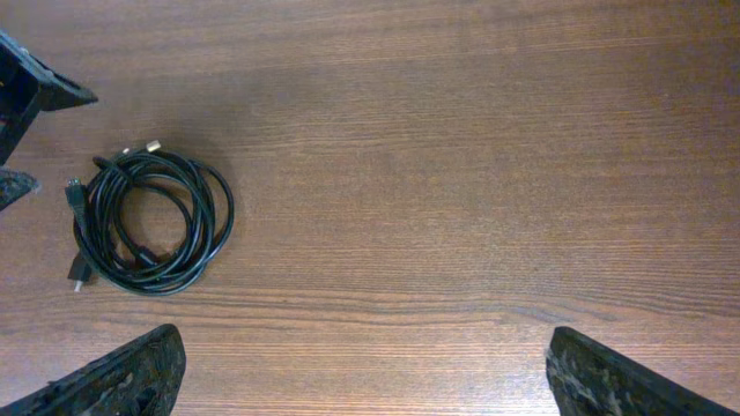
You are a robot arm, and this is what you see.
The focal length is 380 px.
[INFO] measured fingertip distance to the plug at pixel (81, 270) (cm): 38.8
